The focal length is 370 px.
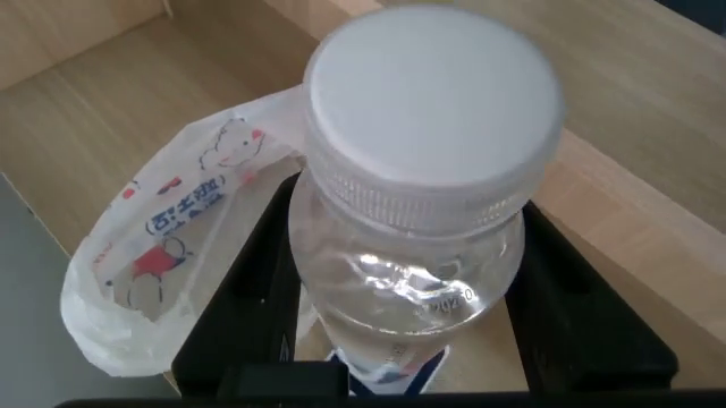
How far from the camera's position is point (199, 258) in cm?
43.3

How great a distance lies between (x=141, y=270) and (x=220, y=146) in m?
0.169

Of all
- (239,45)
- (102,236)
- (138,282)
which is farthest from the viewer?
(239,45)

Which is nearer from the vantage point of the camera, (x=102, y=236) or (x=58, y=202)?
(x=102, y=236)

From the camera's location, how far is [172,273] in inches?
16.66

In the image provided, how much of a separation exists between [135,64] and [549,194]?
1.952 feet

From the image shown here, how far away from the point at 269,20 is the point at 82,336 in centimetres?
52.0

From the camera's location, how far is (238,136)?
0.406 m

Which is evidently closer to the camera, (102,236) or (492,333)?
(102,236)

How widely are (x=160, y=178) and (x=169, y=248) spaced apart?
0.358 ft

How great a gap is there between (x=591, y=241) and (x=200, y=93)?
0.542m

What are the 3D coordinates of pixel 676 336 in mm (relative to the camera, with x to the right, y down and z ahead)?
(342, 147, 401)

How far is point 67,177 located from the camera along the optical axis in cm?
46.0

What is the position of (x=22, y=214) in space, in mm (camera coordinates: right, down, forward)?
(-408, 16, 439)

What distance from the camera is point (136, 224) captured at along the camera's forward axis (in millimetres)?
354

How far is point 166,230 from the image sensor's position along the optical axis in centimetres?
40.8

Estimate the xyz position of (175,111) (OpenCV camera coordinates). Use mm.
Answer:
(-261, -126, 512)

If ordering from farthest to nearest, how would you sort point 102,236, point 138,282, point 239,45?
point 239,45, point 138,282, point 102,236

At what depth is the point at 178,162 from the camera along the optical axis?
374mm

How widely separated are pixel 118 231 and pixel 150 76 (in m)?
0.304

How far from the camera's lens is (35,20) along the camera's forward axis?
0.480 metres

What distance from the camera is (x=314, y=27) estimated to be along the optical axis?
0.561 meters
